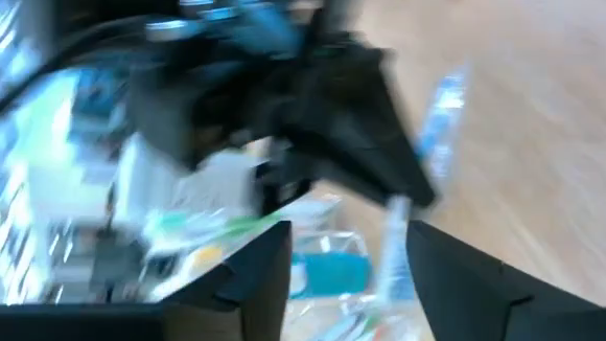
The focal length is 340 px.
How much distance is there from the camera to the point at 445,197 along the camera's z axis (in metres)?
0.257

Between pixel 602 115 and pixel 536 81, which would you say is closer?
pixel 602 115

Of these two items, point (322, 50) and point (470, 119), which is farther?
point (470, 119)

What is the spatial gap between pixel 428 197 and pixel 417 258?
0.193 ft

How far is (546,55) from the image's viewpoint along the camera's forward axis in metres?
0.204

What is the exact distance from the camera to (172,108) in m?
0.137

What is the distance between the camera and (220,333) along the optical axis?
0.051 m

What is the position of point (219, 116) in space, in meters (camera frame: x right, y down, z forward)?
(-0.037, -0.024, 0.155)

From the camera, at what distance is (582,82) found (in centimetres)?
18.6

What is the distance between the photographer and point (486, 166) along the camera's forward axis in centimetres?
23.1

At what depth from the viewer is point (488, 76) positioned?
0.237 metres

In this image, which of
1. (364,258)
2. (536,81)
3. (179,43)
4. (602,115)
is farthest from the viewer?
(364,258)

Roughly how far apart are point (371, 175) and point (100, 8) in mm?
128

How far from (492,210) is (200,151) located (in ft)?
0.628

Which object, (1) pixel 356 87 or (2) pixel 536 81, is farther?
(2) pixel 536 81

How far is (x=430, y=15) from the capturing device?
290 mm

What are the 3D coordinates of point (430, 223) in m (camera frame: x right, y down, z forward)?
(0.103, 0.042, 0.267)

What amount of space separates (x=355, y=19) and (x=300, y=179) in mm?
277

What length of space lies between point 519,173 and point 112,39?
0.232 m

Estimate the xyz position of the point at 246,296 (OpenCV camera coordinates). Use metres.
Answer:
(-0.010, 0.023, 0.062)

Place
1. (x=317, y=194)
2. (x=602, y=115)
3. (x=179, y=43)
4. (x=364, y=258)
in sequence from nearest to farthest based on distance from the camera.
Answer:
(x=179, y=43) < (x=602, y=115) < (x=364, y=258) < (x=317, y=194)

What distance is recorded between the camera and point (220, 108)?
6.01 inches

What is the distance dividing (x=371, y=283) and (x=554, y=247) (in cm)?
16.4
